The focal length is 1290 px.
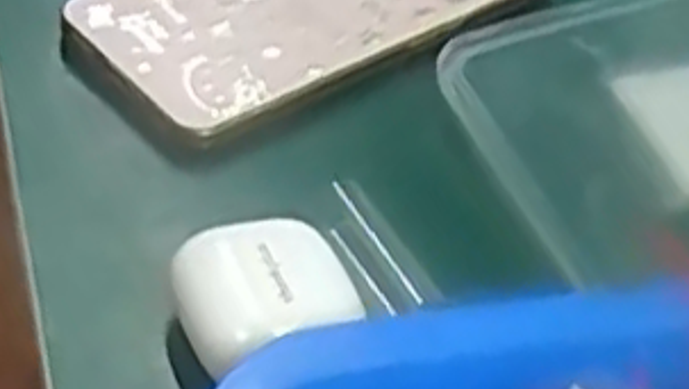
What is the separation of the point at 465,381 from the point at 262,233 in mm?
66

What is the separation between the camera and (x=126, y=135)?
390mm

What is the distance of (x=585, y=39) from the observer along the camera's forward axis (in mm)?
433

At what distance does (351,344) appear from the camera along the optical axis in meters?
0.301

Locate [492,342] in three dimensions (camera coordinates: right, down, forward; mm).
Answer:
(36, 36, 311)

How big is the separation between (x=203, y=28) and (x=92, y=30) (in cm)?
3.6

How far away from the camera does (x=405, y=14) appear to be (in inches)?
17.20

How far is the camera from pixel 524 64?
1.396 feet

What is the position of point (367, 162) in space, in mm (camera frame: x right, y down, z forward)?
(7, -10, 413)

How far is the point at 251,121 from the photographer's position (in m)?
0.398

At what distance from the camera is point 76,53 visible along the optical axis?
414mm

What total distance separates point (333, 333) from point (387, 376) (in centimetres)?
1.6

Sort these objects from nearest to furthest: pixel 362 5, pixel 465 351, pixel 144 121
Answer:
pixel 465 351 → pixel 144 121 → pixel 362 5

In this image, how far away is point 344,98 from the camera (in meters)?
0.414

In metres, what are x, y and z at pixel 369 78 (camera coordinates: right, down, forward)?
(0.008, -0.038, 0.419)

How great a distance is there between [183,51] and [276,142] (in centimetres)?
4.3

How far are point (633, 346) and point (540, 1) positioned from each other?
16.8 centimetres

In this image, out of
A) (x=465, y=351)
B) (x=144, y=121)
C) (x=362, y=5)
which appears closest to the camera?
(x=465, y=351)

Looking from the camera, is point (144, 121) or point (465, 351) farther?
point (144, 121)

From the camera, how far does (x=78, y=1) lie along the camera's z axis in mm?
416

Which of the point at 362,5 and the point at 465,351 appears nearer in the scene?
the point at 465,351

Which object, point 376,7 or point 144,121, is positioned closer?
point 144,121
